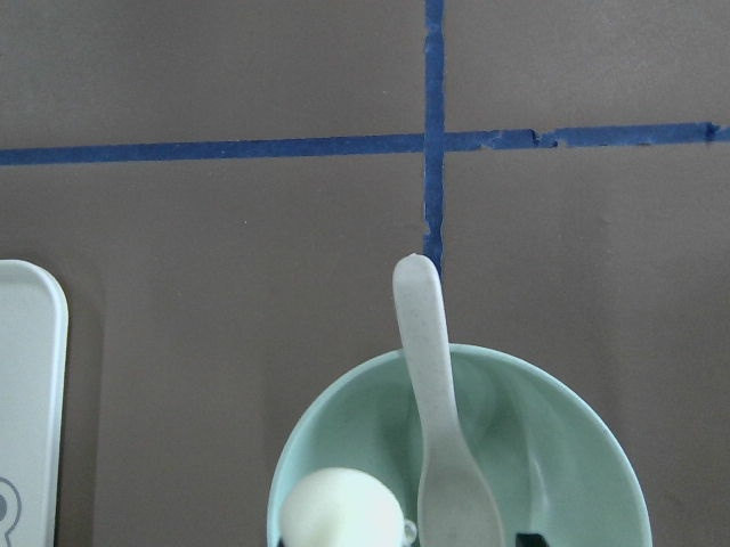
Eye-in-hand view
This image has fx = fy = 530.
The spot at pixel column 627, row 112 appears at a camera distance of 25.2 centimetres.
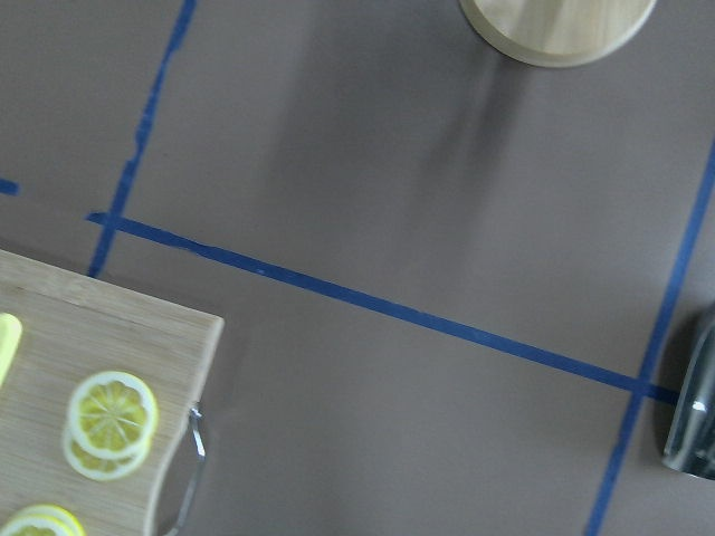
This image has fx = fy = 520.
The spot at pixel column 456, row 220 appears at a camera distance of 37.5 centimetres.
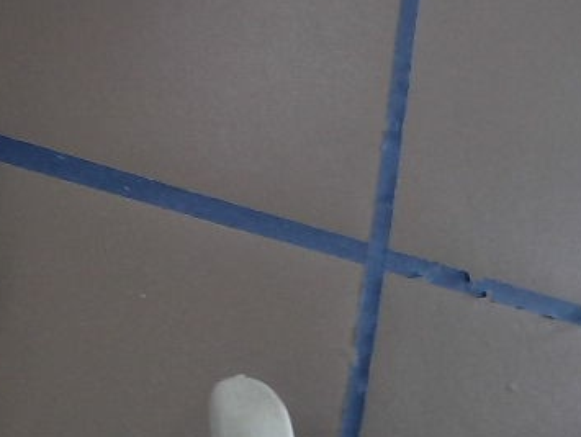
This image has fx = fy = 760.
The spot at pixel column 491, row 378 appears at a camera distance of 35.3 centimetres.
